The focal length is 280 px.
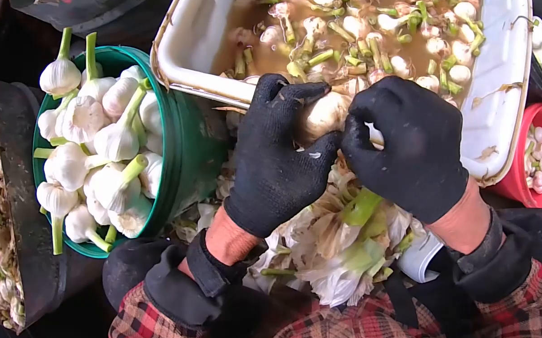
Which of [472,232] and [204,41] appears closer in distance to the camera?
[472,232]

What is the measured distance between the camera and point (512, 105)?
0.258m

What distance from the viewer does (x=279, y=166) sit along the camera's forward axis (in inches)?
7.76

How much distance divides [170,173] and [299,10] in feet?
1.103

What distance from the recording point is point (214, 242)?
8.55 inches

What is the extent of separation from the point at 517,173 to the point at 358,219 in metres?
0.370

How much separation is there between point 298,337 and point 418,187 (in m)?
0.191

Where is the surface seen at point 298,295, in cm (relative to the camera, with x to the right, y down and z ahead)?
(3.7, 18.8, 38.2)

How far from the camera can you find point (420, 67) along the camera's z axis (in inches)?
15.67

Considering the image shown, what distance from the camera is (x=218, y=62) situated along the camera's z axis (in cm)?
45.0

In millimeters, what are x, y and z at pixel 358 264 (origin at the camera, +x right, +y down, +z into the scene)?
(113, 127, 339)

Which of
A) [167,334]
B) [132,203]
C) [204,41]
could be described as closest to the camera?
[167,334]

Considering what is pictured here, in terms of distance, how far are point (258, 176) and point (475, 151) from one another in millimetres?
328

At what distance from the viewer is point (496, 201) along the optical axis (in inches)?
18.94

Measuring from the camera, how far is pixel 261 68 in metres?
0.439

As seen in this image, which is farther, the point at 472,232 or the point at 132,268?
the point at 132,268

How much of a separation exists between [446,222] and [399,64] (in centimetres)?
31.6

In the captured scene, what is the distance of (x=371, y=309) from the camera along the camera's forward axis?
338 mm

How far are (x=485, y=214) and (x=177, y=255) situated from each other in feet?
0.950

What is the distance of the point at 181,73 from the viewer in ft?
1.040

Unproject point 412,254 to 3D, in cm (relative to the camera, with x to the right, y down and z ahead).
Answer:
(24.4, 15.1, 42.3)

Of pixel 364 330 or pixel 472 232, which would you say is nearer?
pixel 472 232

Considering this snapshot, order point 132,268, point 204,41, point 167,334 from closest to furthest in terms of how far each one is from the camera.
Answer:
point 167,334
point 132,268
point 204,41
